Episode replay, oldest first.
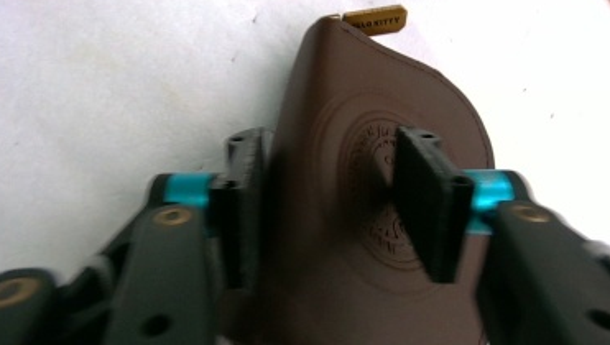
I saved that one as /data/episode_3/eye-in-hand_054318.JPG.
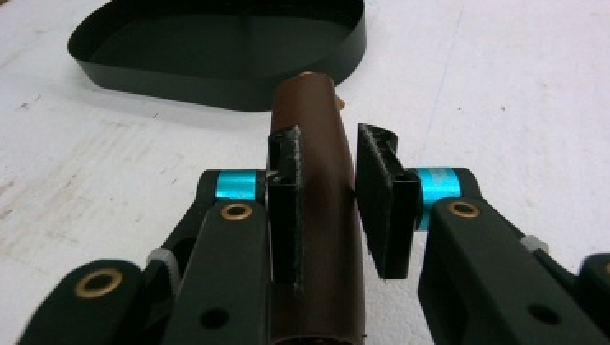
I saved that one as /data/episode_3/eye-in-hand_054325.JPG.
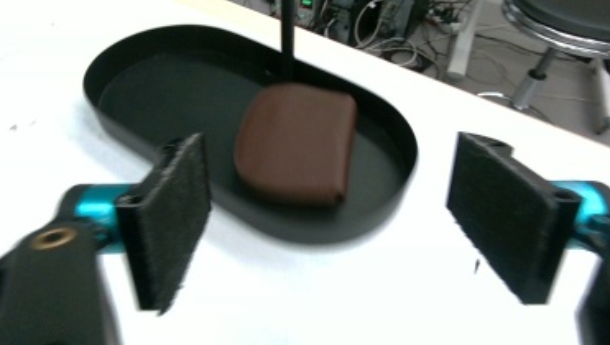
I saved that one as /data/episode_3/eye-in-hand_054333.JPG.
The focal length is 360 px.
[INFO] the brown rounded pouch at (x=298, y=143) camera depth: 10.3 inches.
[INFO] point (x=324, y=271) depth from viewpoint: 9.1 inches.
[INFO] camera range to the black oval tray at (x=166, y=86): 13.4 inches.
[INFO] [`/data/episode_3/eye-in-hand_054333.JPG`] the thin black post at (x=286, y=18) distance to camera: 11.5 inches.
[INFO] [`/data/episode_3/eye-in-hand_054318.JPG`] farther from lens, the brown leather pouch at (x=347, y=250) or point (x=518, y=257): The brown leather pouch at (x=347, y=250).
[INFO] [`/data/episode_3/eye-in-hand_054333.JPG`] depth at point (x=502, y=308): 8.7 inches.
